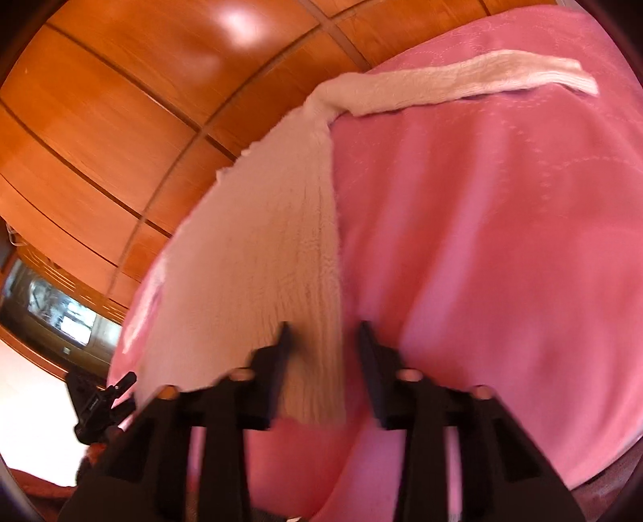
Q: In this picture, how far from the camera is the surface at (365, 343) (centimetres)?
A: 9.7 cm
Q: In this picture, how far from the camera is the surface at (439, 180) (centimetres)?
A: 13.7 cm
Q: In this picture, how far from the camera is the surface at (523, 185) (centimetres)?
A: 10.0 cm
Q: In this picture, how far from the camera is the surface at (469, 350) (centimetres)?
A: 8.7 cm
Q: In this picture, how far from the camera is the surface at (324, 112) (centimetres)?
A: 26.7 cm
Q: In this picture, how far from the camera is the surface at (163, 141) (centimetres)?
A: 48.0 cm
